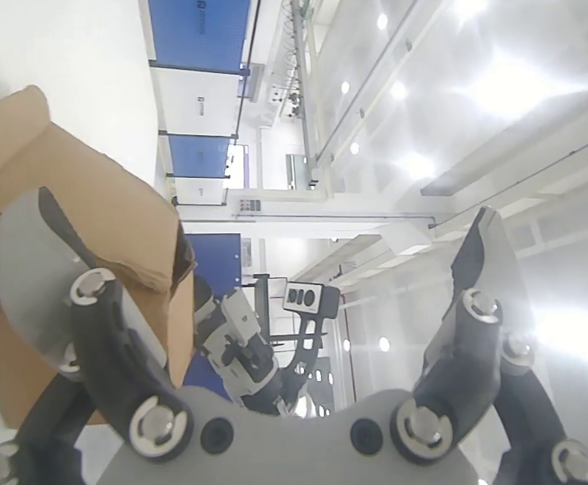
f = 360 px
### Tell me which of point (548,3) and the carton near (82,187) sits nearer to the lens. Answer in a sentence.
Looking at point (548,3) and the carton near (82,187), the camera sits closer to the carton near (82,187).

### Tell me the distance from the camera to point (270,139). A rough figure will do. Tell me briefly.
Point (270,139) has a depth from the camera of 6.9 m.

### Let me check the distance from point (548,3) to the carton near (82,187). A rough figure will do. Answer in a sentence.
As the crow flies, point (548,3) to the carton near (82,187) is 5.0 m.

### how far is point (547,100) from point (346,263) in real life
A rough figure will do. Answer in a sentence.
A straight line from point (346,263) to point (547,100) would be 5.0 m long.

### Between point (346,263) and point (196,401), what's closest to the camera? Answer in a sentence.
Of point (346,263) and point (196,401), nearest the camera position is point (196,401).

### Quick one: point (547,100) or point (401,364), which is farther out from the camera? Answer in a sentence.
Between point (401,364) and point (547,100), the object deeper in the scene is point (401,364).

